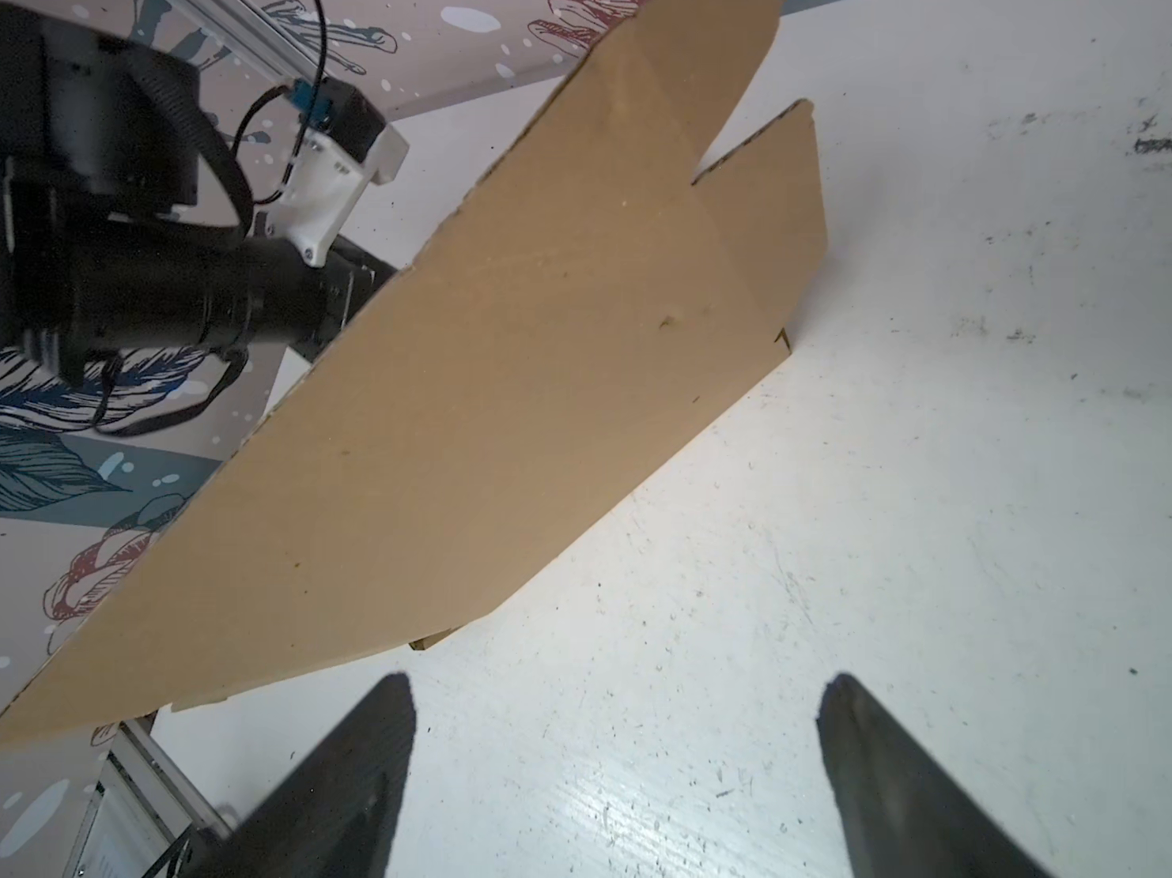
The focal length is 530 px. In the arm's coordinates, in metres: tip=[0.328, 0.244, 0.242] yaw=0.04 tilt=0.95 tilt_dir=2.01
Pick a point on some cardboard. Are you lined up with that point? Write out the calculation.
Cardboard: at (581, 319)
Going straight down, the gripper lands at: (825, 653)
Offset right in the picture ≈ -0.047 m
Offset up in the picture ≈ 0.113 m
Picture right, in the arm's axes = (cos(yaw), sin(yaw)) = (cos(0.04), sin(0.04)) = (0.999, 0.040)
Picture up, in the arm's axes = (-sin(yaw), cos(yaw)) = (-0.040, 0.999)
Move = offset right * picture right + offset up * picture up = -0.047 * (0.999, 0.040) + 0.113 * (-0.040, 0.999) = (-0.051, 0.111) m
Goal = tip + move = (0.328, 0.244) + (-0.051, 0.111) = (0.277, 0.355) m
Length of the move = sqrt((-0.051)^2 + 0.111^2) = 0.122 m
Lined up (within 0.02 m)? 0.122 >= 0.02, so no
